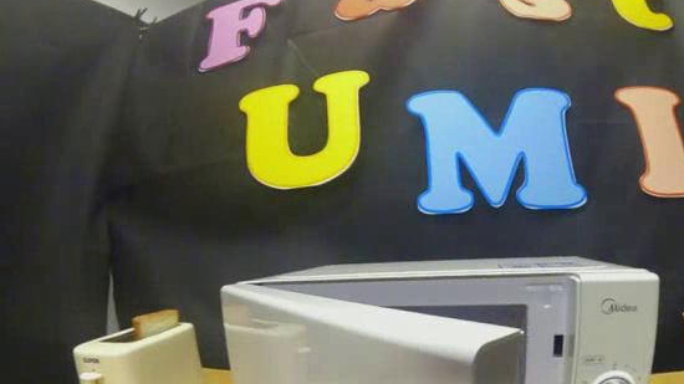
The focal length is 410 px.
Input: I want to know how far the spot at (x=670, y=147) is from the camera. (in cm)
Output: 62.2 cm
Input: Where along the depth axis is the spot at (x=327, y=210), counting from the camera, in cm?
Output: 83.5 cm
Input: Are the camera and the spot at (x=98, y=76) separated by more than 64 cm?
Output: yes
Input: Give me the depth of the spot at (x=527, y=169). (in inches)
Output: 28.0 in
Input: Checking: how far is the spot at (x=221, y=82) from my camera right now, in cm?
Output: 103.0 cm
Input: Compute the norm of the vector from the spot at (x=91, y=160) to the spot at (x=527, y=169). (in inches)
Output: 42.7 in
